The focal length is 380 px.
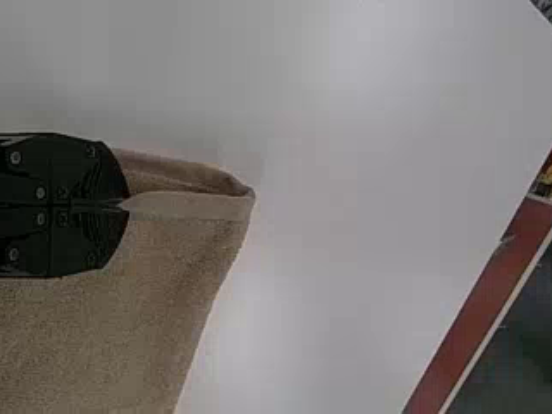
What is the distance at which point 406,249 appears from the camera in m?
0.393

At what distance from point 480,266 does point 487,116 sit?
208 millimetres

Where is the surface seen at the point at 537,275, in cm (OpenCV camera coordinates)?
(183.1, 47.9, 271.7)

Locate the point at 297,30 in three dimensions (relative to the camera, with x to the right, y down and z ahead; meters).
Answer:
(0.014, -0.113, 0.239)

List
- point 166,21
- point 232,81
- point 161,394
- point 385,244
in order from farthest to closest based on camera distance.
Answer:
point 385,244 > point 161,394 > point 232,81 > point 166,21

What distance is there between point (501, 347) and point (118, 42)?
11.415 ft

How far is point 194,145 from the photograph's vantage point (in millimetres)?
234

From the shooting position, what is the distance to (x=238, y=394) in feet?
1.160

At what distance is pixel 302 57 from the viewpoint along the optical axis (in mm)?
249

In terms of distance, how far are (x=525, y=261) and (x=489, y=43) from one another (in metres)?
2.731

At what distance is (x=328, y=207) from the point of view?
314mm

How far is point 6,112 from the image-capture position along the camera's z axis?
0.178 metres

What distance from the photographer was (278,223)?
11.58 inches

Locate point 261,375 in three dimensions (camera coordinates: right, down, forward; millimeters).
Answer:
(-14, 162, 358)

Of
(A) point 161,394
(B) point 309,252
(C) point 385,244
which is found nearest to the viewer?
(A) point 161,394

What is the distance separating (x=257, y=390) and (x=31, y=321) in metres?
0.232

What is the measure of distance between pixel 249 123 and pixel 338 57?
0.080 meters

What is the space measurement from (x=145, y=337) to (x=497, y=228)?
0.426m

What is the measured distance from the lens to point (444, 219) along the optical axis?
40.6cm

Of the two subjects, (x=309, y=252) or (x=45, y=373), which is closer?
(x=45, y=373)

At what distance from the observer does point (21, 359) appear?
0.209m

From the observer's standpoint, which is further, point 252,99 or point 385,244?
point 385,244
